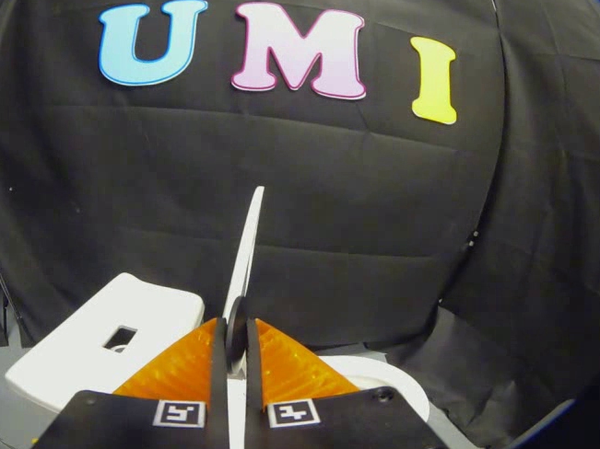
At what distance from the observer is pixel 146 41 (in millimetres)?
601

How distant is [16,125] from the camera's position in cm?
58.9

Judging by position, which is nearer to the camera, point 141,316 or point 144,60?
point 141,316

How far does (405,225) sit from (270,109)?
591mm

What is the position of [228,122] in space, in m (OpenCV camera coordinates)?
(-0.188, -0.316, 0.743)

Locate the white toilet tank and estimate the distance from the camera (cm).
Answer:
(101, 347), 32.3 cm

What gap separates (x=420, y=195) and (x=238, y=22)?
814 mm

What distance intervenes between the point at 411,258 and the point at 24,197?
1.397m

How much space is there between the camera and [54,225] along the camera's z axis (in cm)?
77.0

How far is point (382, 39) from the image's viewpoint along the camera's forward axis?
703 mm

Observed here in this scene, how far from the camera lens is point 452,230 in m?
0.973

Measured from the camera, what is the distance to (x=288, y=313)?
3.342ft

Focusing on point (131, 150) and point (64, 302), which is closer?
point (131, 150)

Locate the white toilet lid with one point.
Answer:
(248,251)

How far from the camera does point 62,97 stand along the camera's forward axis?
606 mm

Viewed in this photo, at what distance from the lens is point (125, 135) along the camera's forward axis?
705mm

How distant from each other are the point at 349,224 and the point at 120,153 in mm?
733

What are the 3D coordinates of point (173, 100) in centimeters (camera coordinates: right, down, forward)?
(-33.6, -38.9, 69.3)

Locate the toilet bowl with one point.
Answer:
[392,380]

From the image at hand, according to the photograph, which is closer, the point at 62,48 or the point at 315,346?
the point at 62,48
